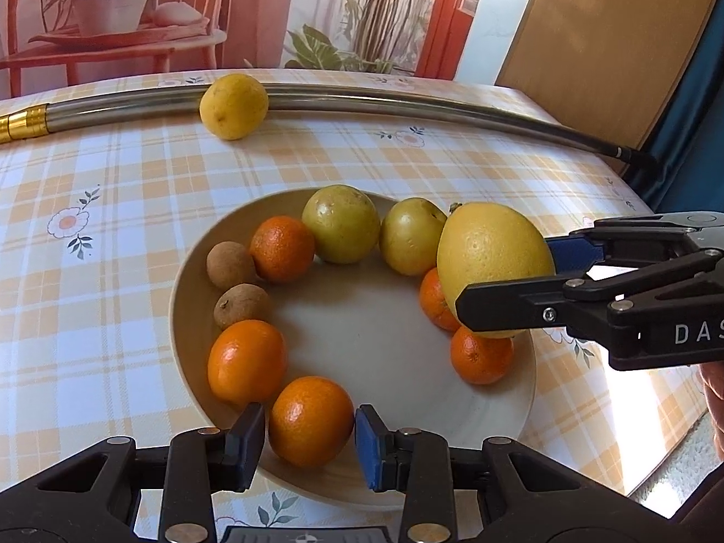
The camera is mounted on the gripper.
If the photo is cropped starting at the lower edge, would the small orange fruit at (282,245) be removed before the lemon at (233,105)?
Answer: yes
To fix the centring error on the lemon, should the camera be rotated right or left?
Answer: left
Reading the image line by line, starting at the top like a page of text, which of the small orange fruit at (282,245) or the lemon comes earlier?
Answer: the lemon
